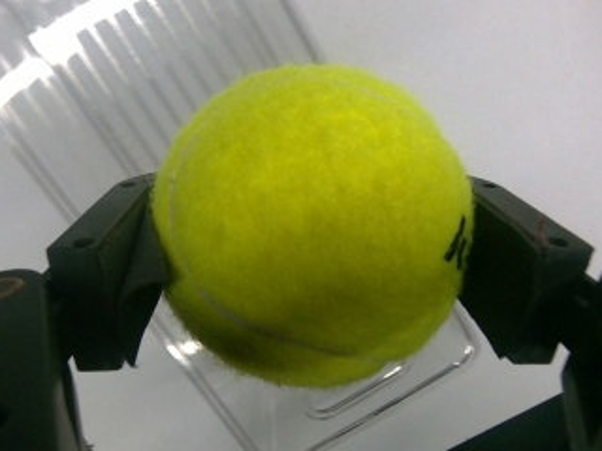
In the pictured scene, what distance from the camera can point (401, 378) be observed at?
9.77 inches

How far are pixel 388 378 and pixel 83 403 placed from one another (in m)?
0.18

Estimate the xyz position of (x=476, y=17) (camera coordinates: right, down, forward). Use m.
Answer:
(0.087, -0.104, 0.205)

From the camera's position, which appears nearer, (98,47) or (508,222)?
(508,222)

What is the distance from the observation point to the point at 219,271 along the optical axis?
0.226 feet

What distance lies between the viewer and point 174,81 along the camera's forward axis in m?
0.19

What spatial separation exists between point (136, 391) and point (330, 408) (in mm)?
114

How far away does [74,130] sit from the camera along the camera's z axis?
19.4 cm

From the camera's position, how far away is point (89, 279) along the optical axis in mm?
70

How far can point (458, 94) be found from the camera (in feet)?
0.70

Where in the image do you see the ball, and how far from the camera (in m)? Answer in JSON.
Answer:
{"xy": [311, 220], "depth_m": 0.064}

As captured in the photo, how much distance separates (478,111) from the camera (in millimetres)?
216

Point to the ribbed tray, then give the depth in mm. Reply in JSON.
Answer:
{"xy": [123, 64], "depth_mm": 190}

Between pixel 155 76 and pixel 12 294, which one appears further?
pixel 155 76

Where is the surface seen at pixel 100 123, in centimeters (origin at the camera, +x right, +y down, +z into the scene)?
(-9.7, -5.0, 19.4)

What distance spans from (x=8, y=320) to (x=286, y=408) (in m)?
0.21

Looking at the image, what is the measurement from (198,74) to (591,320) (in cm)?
18.2

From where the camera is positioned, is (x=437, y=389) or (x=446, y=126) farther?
(x=437, y=389)

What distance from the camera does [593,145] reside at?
229 millimetres
